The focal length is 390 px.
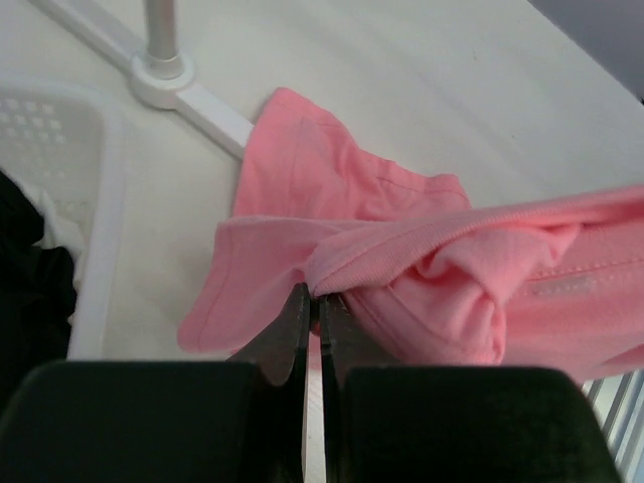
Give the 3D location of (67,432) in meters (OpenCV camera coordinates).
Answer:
(-0.020, 0.015, 0.030)

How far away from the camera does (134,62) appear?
356 millimetres

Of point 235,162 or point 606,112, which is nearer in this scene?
point 235,162

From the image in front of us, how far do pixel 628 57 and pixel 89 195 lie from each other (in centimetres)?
79.0

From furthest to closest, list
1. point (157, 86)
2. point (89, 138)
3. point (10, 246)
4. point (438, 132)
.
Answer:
point (438, 132) > point (157, 86) > point (89, 138) > point (10, 246)

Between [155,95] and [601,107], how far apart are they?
602 mm

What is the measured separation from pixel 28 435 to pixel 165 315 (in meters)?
0.320

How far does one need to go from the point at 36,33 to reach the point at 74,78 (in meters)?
0.058

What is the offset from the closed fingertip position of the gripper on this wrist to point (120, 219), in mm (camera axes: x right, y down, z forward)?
(-125, -35, 95)

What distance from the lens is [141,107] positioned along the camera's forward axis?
37.7 cm

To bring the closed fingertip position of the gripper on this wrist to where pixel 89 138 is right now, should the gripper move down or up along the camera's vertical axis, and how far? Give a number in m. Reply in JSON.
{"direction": "up", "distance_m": 0.095}

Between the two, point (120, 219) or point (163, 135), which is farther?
point (163, 135)

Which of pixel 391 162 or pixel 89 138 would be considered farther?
pixel 391 162

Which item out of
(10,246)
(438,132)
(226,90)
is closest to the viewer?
(10,246)

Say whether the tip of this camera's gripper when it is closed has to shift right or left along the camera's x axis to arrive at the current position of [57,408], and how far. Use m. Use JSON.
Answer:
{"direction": "left", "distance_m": 0.020}

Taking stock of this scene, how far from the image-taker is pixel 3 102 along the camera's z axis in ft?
0.850

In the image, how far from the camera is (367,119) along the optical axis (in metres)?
0.445

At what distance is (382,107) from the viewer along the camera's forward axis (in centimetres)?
45.6

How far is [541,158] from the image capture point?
50.2cm

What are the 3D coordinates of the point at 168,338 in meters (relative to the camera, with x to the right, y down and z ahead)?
(-0.128, 0.077, 0.322)

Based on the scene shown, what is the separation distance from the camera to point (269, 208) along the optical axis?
1.199 feet

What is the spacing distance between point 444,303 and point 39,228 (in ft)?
0.965

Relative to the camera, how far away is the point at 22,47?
1.192 feet

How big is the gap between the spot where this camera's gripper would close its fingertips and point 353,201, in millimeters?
258

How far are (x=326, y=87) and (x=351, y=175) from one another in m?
0.118

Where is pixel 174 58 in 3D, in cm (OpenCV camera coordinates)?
(-13.6, -17.0, 35.5)

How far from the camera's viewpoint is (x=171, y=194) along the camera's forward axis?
0.360 meters
